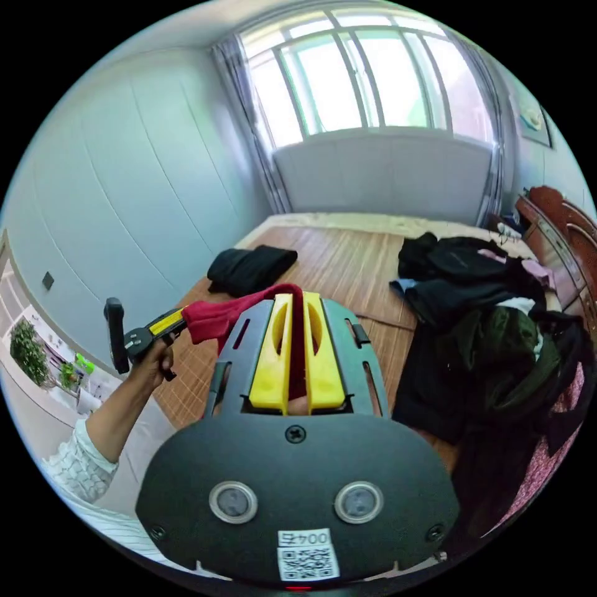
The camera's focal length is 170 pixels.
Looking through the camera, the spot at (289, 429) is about 4.7 cm away.
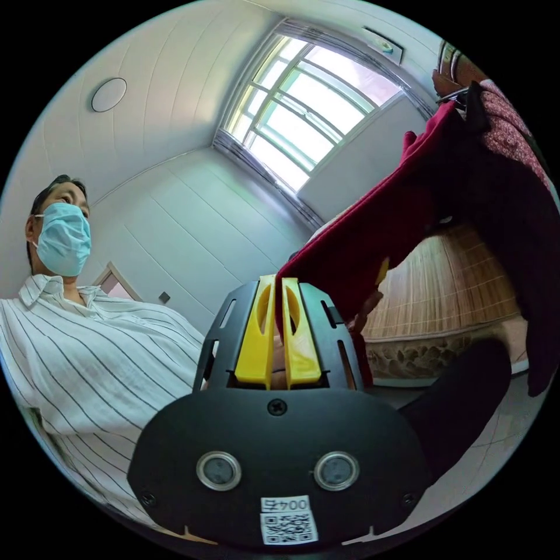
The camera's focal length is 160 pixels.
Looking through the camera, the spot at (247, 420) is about 4.1 cm away.
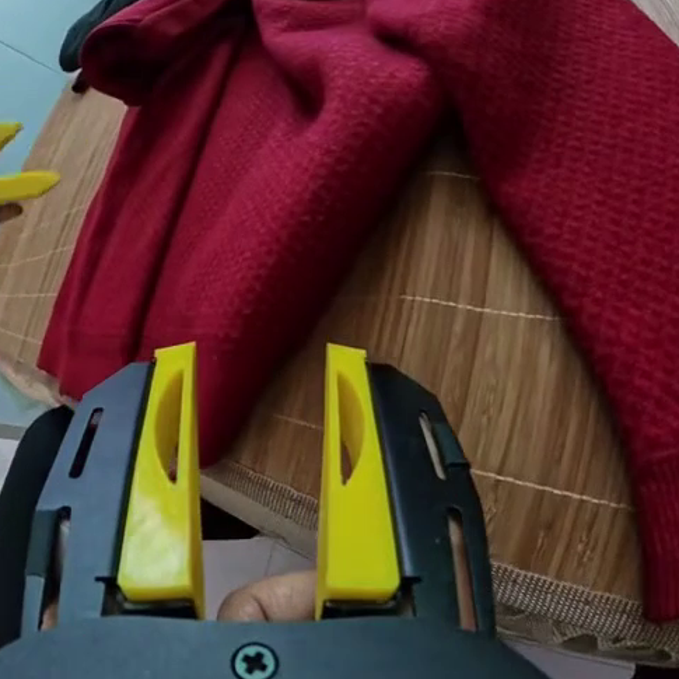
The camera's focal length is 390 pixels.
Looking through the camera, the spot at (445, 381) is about 19.1 cm away.
